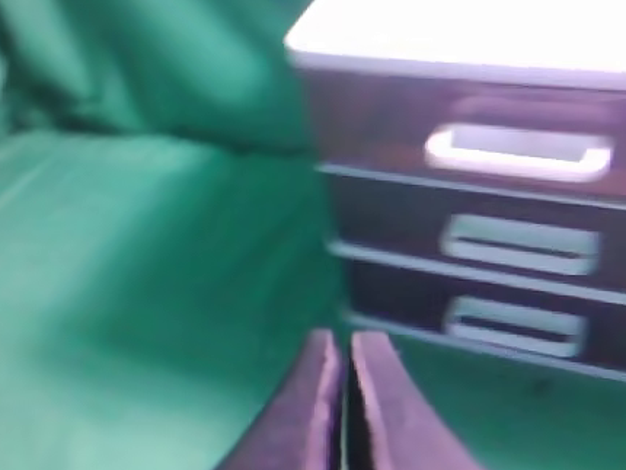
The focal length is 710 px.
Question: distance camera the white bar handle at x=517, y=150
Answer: It's roughly 17.4 in from the lens.

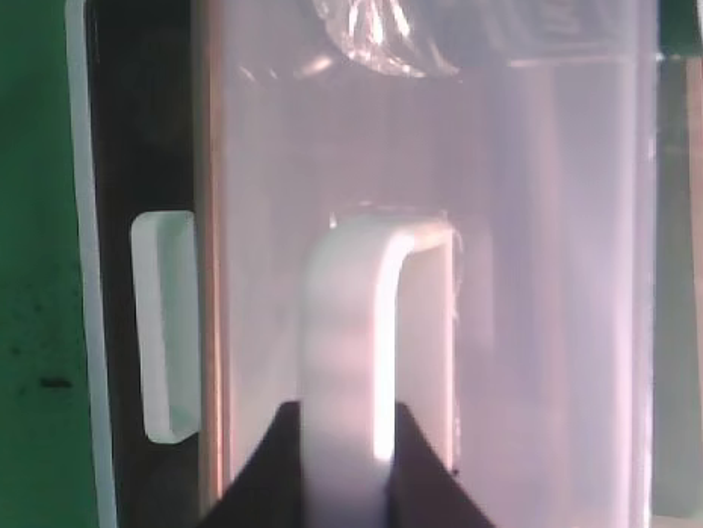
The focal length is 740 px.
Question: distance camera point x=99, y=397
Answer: It's roughly 13.9 in from the lens.

